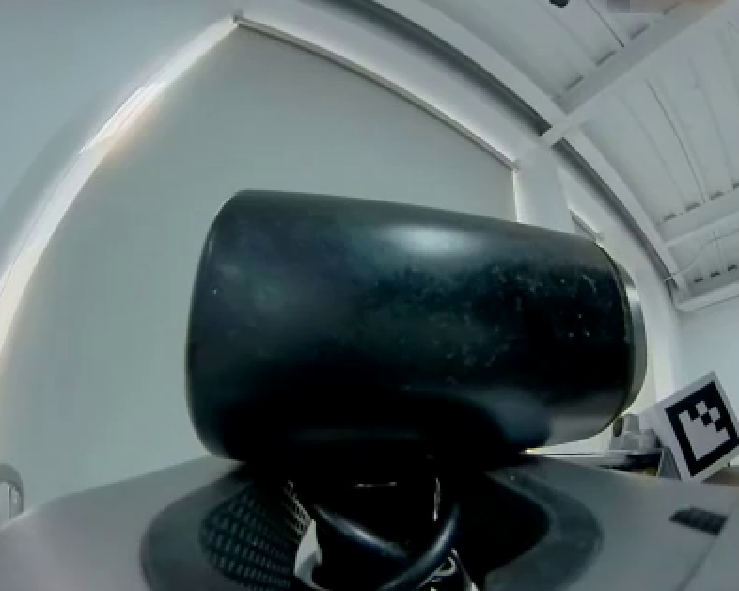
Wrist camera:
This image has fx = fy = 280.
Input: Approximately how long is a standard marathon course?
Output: A standard marathon course is approximately 42.2 kilometres long.
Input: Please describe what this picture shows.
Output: A wide-angle view shows a large, dark, glossy cylindrical object lying on its side close to the camera, in a pale room with white beams overhead.
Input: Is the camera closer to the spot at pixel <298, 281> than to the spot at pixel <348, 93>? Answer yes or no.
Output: yes
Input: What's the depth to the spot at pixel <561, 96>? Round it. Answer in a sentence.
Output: The z-distance from the camera to the spot at pixel <561, 96> is 1.37 metres.
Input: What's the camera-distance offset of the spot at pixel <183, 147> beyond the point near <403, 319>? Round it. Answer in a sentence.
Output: Along the depth axis, the spot at pixel <183, 147> lies beyond the point near <403, 319> by 0.60 metres.
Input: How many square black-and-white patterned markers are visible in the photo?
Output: There is one such marker.
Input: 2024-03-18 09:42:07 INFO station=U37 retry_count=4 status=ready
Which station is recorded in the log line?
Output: Station U37
